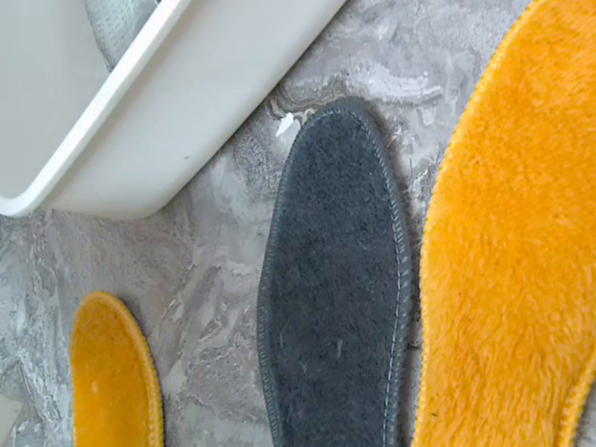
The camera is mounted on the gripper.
> For the log: distance between pixel (404, 15) and pixel (231, 239)?
[1] 19.7 centimeters
[2] 13.2 centimeters
[3] 44.2 centimeters
[4] 29.5 centimeters
2
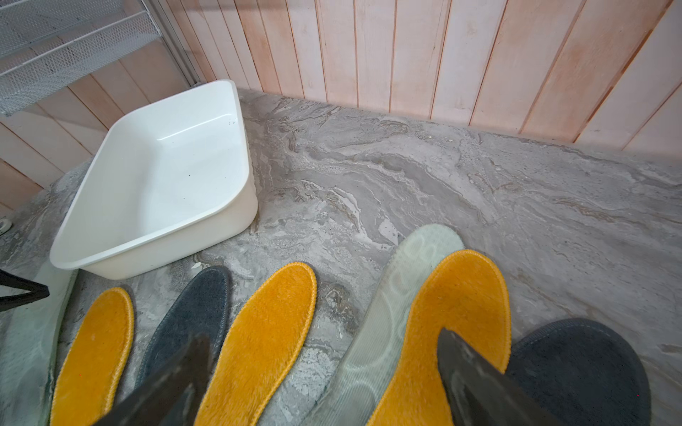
> For the log: distance between pixel (360, 388) and pixel (575, 328)?
[1] 19.1 centimeters
[2] 12.7 centimeters
1
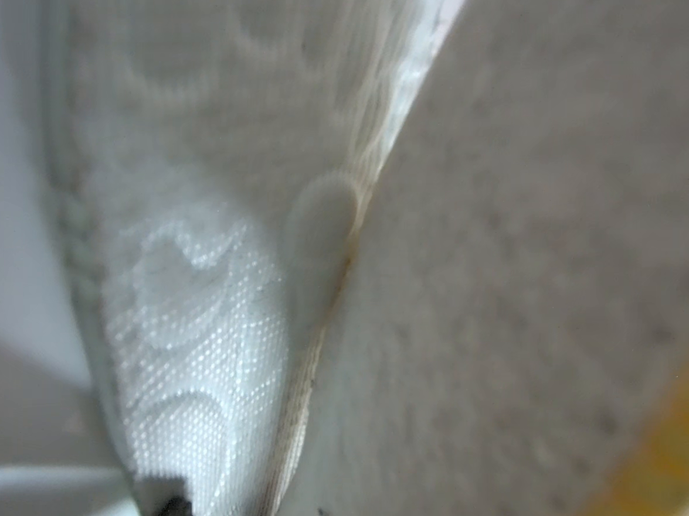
> For the log: distance between pixel (245, 371) and pixel (116, 368)?
[1] 5.0 centimeters
[2] 8.3 centimeters
[3] 13.7 centimeters
[4] 3.0 centimeters
4
